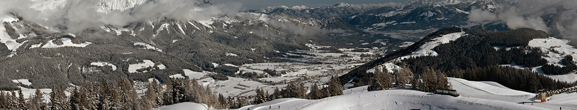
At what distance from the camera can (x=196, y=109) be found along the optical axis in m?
86.2

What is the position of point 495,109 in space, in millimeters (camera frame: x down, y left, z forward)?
(8156, -30184, 62430)

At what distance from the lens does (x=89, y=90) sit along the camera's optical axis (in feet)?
293

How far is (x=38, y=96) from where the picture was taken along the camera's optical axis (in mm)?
95034

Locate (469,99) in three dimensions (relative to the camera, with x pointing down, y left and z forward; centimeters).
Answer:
(751, -2937, 7037)

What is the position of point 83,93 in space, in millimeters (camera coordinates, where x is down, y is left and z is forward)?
(5665, 28532, 82521)

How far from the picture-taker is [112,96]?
87.3 meters

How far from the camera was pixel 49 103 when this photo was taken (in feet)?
280

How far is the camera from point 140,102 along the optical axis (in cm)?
8944

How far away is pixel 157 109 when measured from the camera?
89684 millimetres

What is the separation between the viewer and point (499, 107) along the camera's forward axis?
6202cm

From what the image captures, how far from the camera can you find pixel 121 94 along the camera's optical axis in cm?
8923
